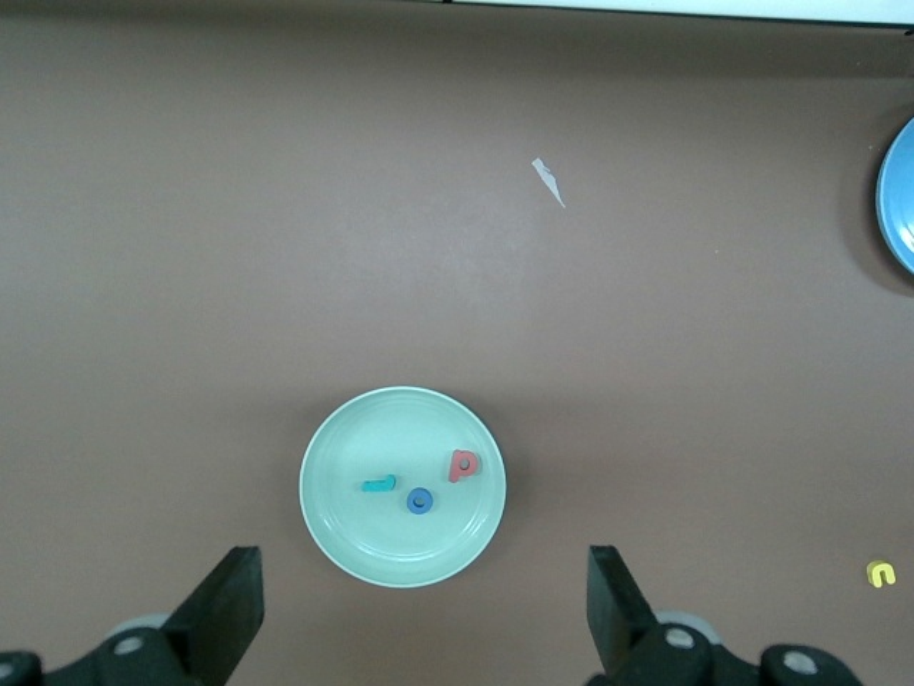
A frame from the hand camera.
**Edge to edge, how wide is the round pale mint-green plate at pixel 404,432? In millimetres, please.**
197

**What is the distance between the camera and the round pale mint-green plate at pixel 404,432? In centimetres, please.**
55.0

